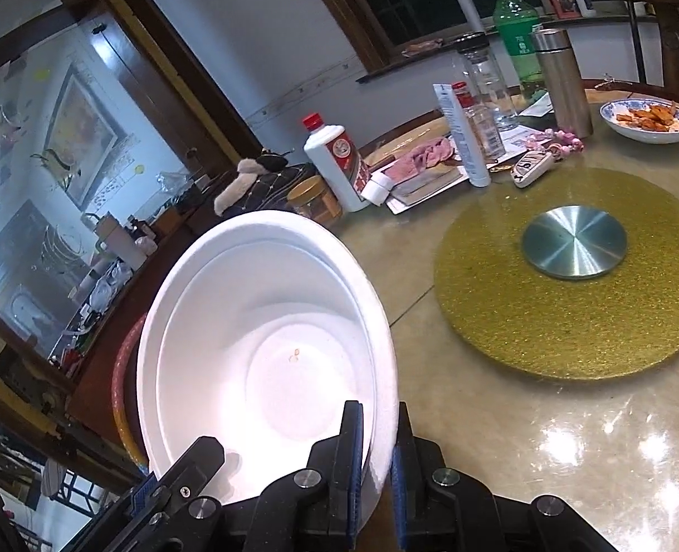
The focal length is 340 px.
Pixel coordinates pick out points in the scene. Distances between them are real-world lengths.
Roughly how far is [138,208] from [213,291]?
4.819ft

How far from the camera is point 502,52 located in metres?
1.209

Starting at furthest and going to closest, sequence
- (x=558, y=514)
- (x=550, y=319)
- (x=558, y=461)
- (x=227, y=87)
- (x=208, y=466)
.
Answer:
1. (x=227, y=87)
2. (x=550, y=319)
3. (x=558, y=461)
4. (x=208, y=466)
5. (x=558, y=514)

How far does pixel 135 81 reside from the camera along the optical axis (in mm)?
1339

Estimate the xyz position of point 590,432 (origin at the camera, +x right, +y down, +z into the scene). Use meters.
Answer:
(0.192, 0.115, 0.191)

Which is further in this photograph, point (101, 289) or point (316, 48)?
point (316, 48)

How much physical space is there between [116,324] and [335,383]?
123.4 cm

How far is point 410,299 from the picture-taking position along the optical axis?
0.408m

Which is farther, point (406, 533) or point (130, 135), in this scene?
point (130, 135)

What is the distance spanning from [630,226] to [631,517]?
0.963 feet

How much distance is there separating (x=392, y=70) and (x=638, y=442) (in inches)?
68.58

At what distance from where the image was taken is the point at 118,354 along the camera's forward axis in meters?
1.031

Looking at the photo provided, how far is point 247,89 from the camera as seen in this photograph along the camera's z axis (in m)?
1.798

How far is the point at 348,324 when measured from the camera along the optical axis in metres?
0.154

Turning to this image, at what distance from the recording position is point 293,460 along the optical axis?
0.155 metres

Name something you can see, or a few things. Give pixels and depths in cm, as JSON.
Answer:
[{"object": "gold turntable", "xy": [574, 287], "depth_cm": 27.0}, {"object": "tabletop", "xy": [612, 441], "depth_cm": 17.4}]

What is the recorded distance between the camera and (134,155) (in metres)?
1.354

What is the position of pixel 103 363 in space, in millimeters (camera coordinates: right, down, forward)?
(-857, 276, 988)
